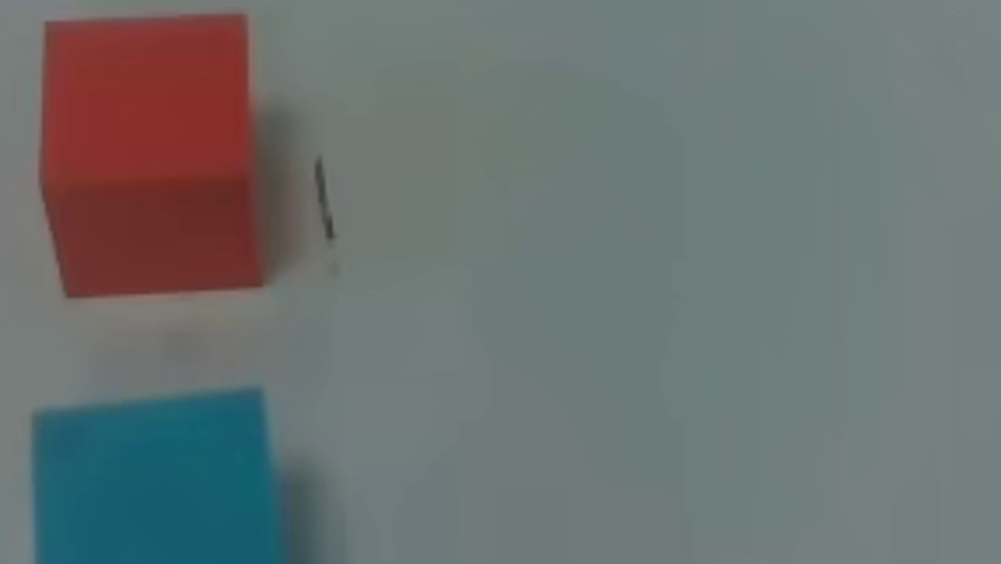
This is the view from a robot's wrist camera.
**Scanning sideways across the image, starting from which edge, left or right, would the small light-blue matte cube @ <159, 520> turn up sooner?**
left

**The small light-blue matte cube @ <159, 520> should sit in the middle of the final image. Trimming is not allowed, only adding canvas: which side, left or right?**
left

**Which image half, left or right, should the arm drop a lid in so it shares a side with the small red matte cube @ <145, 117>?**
left

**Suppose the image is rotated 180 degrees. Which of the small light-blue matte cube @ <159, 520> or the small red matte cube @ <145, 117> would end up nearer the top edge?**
the small light-blue matte cube

